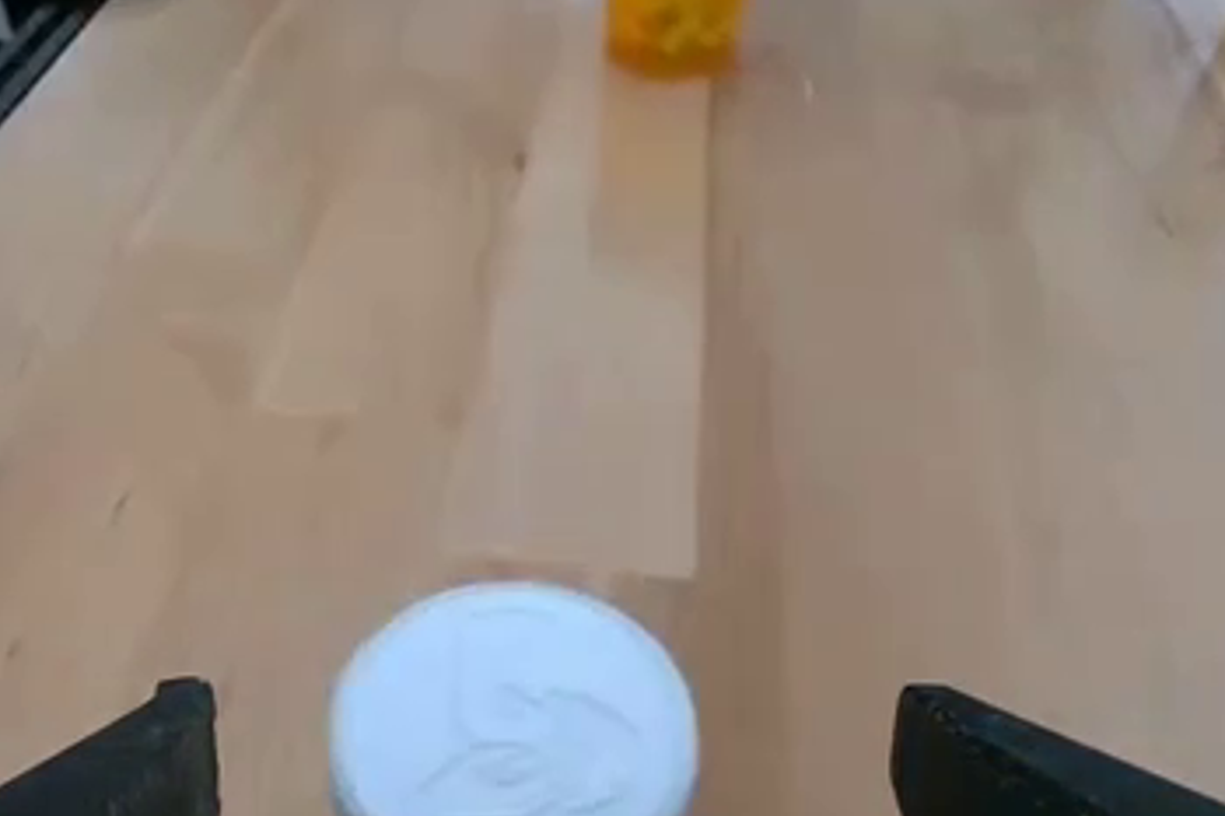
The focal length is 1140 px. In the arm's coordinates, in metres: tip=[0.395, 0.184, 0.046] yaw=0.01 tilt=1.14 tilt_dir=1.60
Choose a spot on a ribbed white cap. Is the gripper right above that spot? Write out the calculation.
Ribbed white cap: pixel (512, 740)
Going straight down, the gripper lands at: (579, 723)
Error right in the image: about -0.007 m
Error up in the image: about -0.007 m
Image right, in the arm's axes = (cos(yaw), sin(yaw)) = (cos(0.01), sin(0.01)) = (1.000, 0.010)
Image up, in the arm's axes = (-sin(yaw), cos(yaw)) = (-0.010, 1.000)
Move = error right * image right + error up * image up = -0.007 * (1.000, 0.010) + (-0.007) * (-0.010, 1.000) = (-0.007, -0.007) m
Goal = tip + move = (0.395, 0.184) + (-0.007, -0.007) = (0.388, 0.177) m
Length of the move = sqrt((-0.007)^2 + (-0.007)^2) = 0.010 m
Lined up (within 0.02 m)? 0.010 < 0.02, so yes
